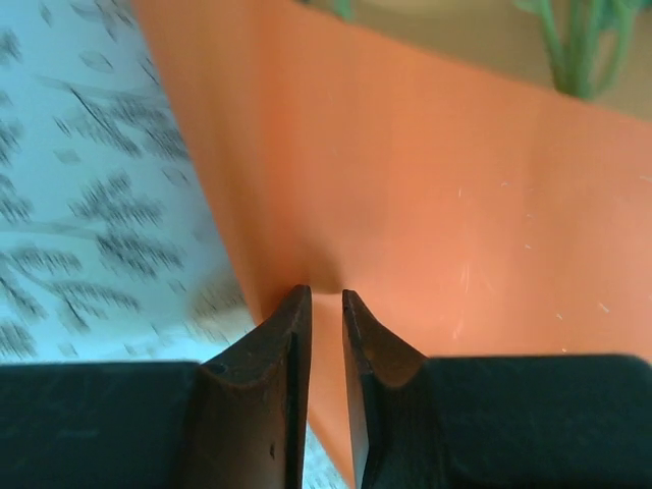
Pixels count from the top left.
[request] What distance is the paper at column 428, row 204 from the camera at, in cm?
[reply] Approximately 17.0 cm.
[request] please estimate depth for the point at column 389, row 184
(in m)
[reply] Approximately 0.159 m.
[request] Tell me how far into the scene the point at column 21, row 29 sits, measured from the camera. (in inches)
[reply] Approximately 3.9 in.
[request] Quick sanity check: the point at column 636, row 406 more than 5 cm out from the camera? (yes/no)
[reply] No.
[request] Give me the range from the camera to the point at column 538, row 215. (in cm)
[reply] Approximately 20.2 cm.
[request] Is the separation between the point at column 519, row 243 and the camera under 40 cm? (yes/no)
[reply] Yes.
